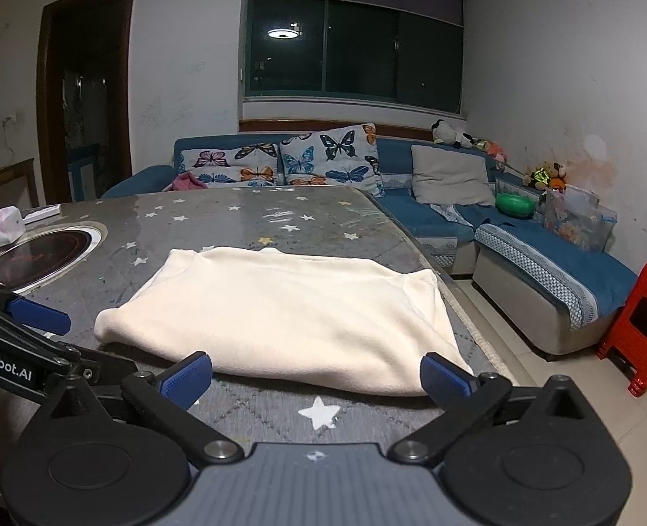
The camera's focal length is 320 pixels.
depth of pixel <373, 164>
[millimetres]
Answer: approximately 1993 mm
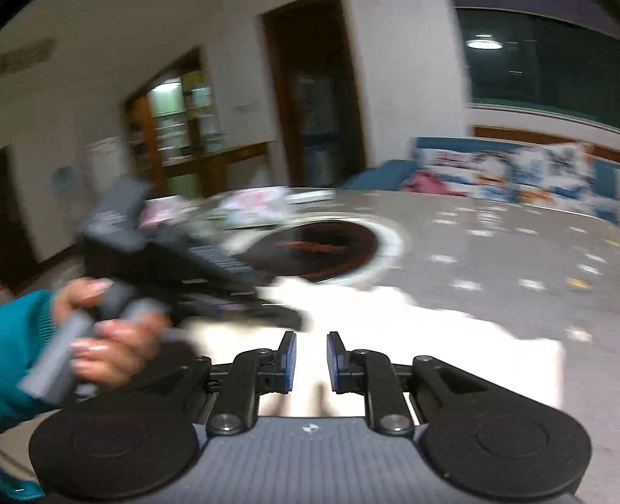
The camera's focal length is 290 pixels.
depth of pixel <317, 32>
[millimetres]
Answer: approximately 2229 mm
